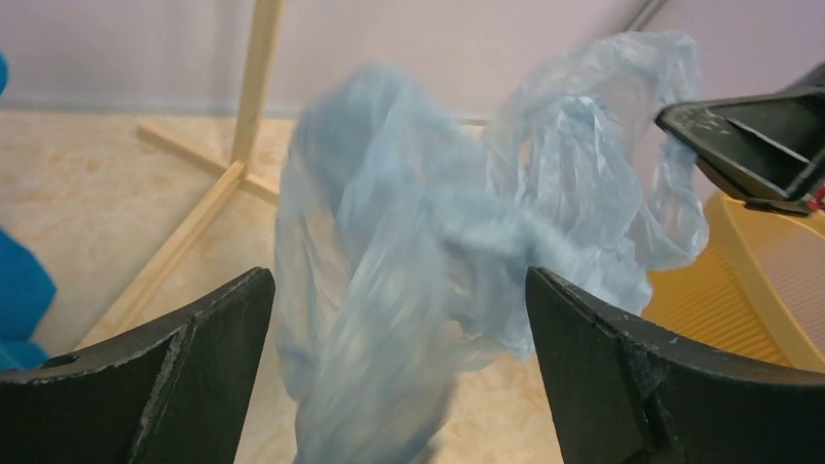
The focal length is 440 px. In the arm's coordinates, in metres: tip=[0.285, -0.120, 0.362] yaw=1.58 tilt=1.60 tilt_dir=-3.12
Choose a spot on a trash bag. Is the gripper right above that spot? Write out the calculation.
Trash bag: at (425, 208)
Where the gripper would land: (379, 303)
Error right in the image ≈ 0.011 m
Error up in the image ≈ 0.035 m
Image right, in the arm's axes = (cos(yaw), sin(yaw)) = (cos(1.58), sin(1.58)) = (-0.009, 1.000)
Image up, in the arm's axes = (-sin(yaw), cos(yaw)) = (-1.000, -0.009)
Move = error right × image right + error up × image up = 0.011 × (-0.009, 1.000) + 0.035 × (-1.000, -0.009) = (-0.035, 0.011) m
Goal = tip + move = (0.285, -0.120) + (-0.035, 0.011) = (0.250, -0.109) m
Distance to move = √((-0.035)² + 0.011²) = 0.037 m
Lined up (within 0.02 m)? 0.037 ≥ 0.02, so no
